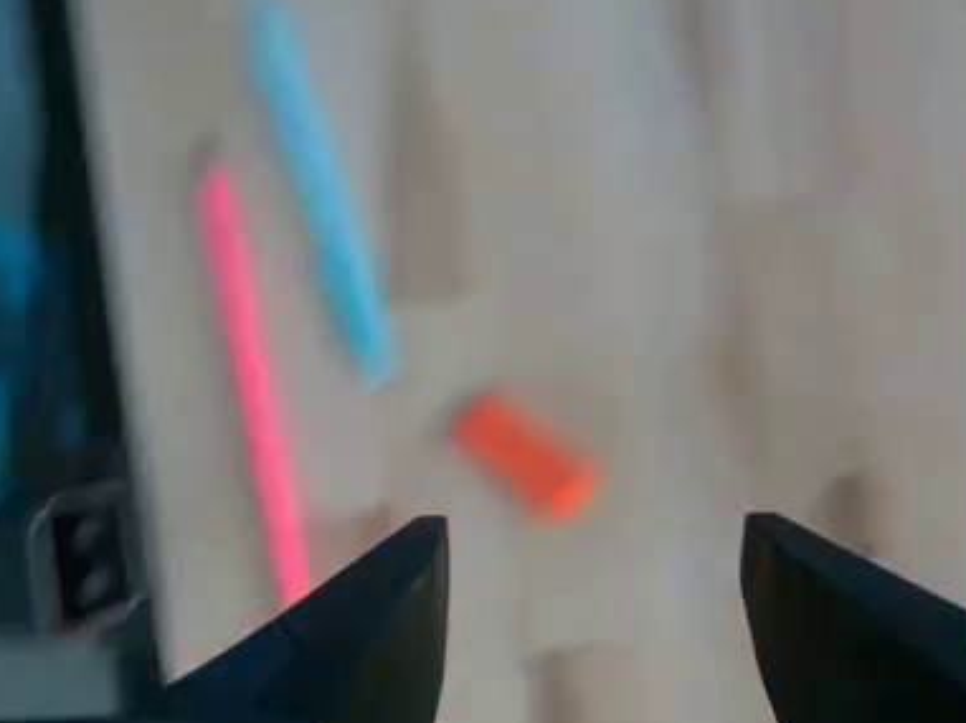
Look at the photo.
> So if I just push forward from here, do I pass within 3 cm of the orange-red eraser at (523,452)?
No.
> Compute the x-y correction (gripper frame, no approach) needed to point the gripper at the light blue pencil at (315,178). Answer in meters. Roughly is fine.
In the gripper frame, pointing the fingers straight at the light blue pencil at (315,178) calls for a shift of 0.09 m to the left and 0.03 m up.
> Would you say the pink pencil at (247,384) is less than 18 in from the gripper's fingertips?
Yes.
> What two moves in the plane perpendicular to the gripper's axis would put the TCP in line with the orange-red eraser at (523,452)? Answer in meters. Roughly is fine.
In the gripper's frame, pointing the fingers straight at the orange-red eraser at (523,452) calls for a shift of 0.01 m to the left and 0.06 m down.
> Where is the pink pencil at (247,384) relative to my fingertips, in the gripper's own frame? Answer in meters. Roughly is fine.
Using the gripper's own axes, the move from the fingertips to the pink pencil at (247,384) is 0.11 m to the left, 0.04 m down and 0.18 m forward.
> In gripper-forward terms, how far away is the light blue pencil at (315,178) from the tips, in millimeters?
The light blue pencil at (315,178) is 205 mm ahead.
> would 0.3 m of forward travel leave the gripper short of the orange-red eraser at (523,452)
No.
